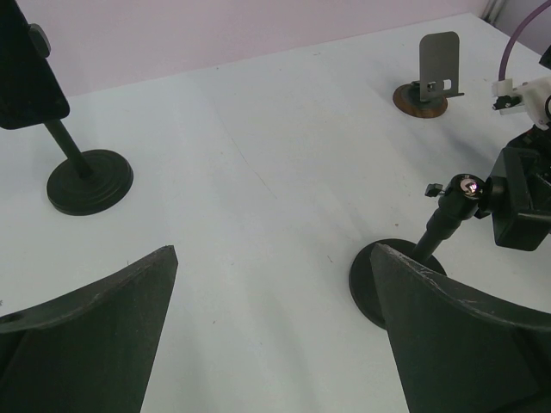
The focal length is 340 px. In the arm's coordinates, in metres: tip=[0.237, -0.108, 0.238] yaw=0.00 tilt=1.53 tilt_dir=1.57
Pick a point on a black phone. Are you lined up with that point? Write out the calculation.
Black phone: at (33, 99)
Spot straight below the gripper: (277, 366)
Offset right in the picture ≈ -0.247 m
Offset up in the picture ≈ 0.221 m
Picture right, in the arm's axes = (cos(yaw), sin(yaw)) = (cos(0.00), sin(0.00)) = (1.000, 0.000)
Picture up, in the arm's axes = (-sin(yaw), cos(yaw)) = (0.000, 1.000)
Move = offset right × picture right + offset up × picture up = -0.247 × (1.000, 0.000) + 0.221 × (0.000, 1.000) = (-0.247, 0.221) m
Goal = tip + move = (0.237, -0.108) + (-0.247, 0.221) = (-0.010, 0.113) m
Distance to move = √((-0.247)² + 0.221²) = 0.331 m
Lined up (within 0.02 m)? 0.331 ≥ 0.02, so no
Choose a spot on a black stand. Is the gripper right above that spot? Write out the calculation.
Black stand: at (95, 178)
Spot straight below the gripper: (277, 366)
Offset right in the picture ≈ -0.248 m
Offset up in the picture ≈ 0.235 m
Picture right, in the arm's axes = (cos(yaw), sin(yaw)) = (cos(0.00), sin(0.00)) = (1.000, 0.000)
Picture up, in the arm's axes = (-sin(yaw), cos(yaw)) = (0.000, 1.000)
Move = offset right × picture right + offset up × picture up = -0.248 × (1.000, 0.000) + 0.235 × (0.000, 1.000) = (-0.248, 0.235) m
Goal = tip + move = (0.237, -0.108) + (-0.248, 0.235) = (-0.011, 0.127) m
Distance to move = √((-0.248)² + 0.235²) = 0.342 m
Lined up (within 0.02 m)? 0.342 ≥ 0.02, so no
